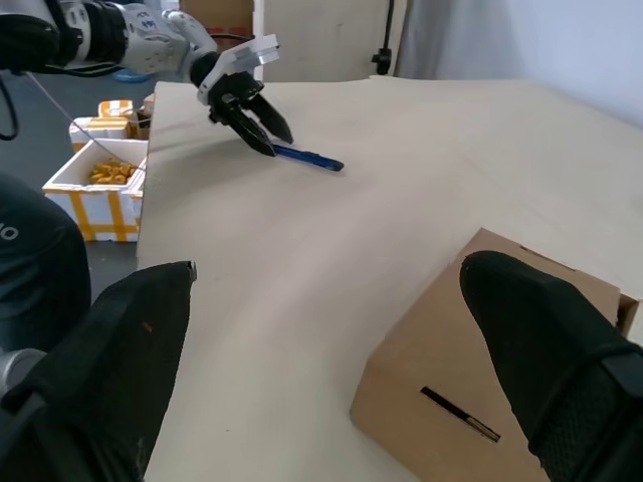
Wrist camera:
Range to the surface at (66, 440)? 55 millimeters or so.
What's the distance from my viewpoint to the surface at (313, 403)? I'd estimate 235 millimeters.
Quick one: depth of the surface at (155, 272)? Approximately 86 millimeters.
